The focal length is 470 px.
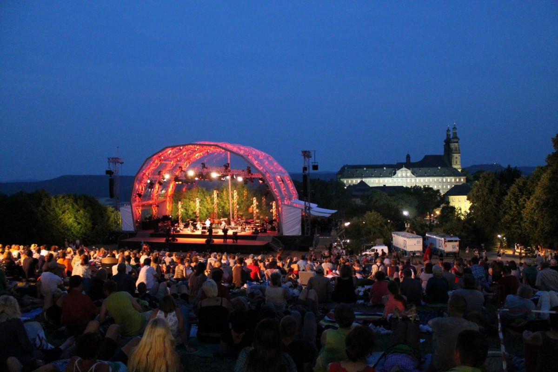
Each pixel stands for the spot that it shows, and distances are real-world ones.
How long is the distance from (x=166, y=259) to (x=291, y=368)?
31.5ft

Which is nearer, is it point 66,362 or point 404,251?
point 66,362

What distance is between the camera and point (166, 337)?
10.4 feet

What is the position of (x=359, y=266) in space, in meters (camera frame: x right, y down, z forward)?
(1.95, 1.97, 11.38)

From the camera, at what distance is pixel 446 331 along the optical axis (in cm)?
395

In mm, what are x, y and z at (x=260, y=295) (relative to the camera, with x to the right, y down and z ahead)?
(-265, 1534, 6574)

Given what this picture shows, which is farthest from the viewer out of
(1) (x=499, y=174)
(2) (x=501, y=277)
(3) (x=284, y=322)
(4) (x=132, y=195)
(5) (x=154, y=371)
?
(1) (x=499, y=174)

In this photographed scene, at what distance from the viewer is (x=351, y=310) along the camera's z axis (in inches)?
152

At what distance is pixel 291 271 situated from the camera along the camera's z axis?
1004 cm

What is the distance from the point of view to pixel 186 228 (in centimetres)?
2656

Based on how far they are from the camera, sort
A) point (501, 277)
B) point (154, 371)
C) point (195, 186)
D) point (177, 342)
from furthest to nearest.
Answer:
point (195, 186)
point (501, 277)
point (177, 342)
point (154, 371)

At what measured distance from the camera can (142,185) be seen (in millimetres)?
25609

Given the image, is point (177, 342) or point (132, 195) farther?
point (132, 195)

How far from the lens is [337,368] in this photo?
2.96 meters

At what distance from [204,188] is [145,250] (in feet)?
58.3

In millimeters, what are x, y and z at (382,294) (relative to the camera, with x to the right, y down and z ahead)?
(1620, 1693, 7285)

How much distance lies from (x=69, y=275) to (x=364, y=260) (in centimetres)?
870

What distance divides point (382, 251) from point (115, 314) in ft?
37.2

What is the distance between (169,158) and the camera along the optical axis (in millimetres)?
26094

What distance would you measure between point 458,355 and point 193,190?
28.3 m

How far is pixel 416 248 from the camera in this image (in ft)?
84.6

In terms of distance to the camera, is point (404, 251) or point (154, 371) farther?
point (404, 251)

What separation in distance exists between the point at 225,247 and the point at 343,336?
1876 centimetres
